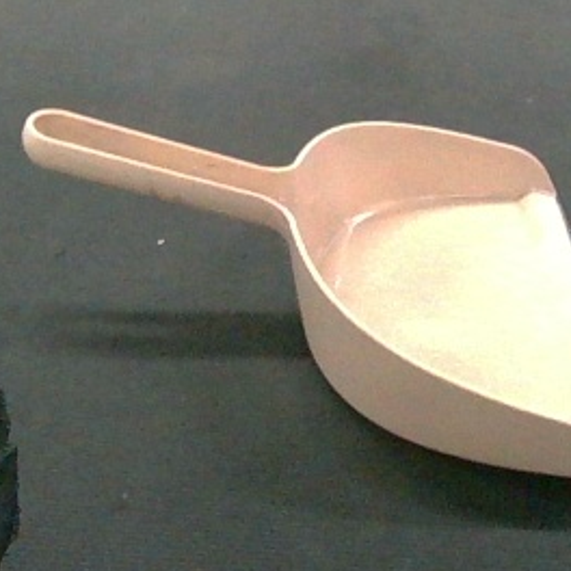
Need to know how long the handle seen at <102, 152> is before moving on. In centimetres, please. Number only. 11.9
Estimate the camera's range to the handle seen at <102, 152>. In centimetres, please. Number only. 37.7
